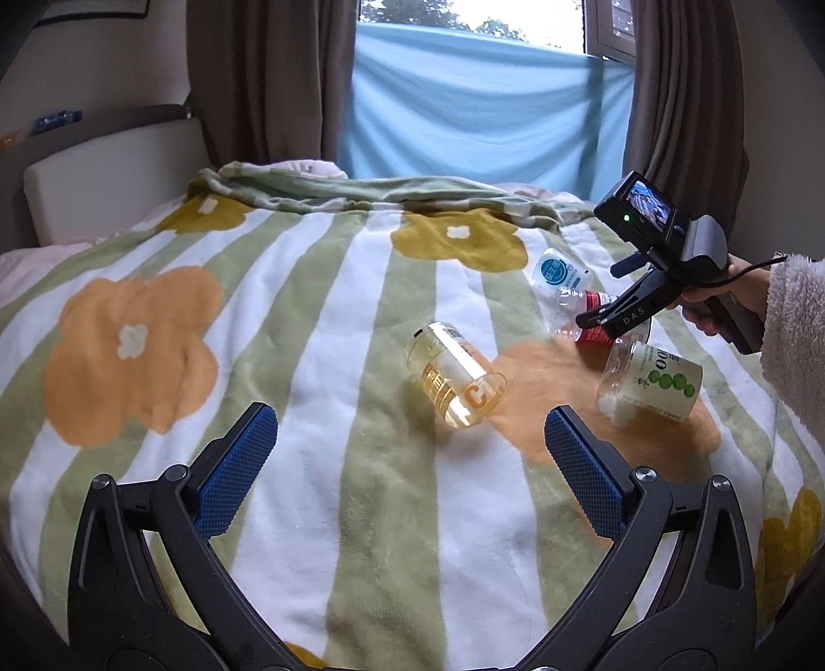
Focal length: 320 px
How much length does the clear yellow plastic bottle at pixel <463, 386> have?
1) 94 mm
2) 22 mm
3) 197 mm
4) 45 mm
1) 94 mm
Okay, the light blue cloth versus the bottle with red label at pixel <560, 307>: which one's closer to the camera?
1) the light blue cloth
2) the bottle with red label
2) the bottle with red label
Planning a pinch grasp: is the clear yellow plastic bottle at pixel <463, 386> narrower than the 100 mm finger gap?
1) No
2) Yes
2) Yes
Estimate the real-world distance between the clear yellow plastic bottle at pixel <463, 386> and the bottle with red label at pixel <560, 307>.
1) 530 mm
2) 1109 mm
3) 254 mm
3) 254 mm
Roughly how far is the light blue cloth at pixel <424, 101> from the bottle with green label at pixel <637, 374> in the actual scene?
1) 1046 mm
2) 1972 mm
1) 1046 mm
